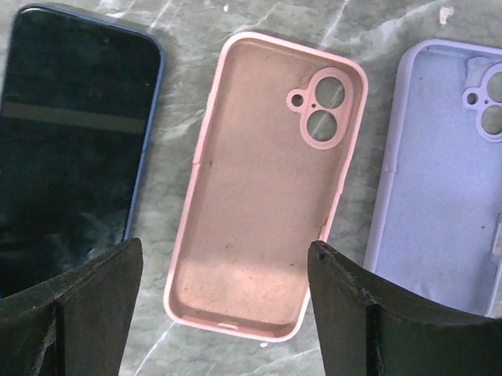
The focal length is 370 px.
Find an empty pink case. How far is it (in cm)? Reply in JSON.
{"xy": [267, 186], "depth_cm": 19.6}
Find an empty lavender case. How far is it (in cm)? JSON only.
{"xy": [457, 169], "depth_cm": 20.0}
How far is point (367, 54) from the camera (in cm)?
19.1
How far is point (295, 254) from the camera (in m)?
0.202
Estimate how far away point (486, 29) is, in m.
0.194
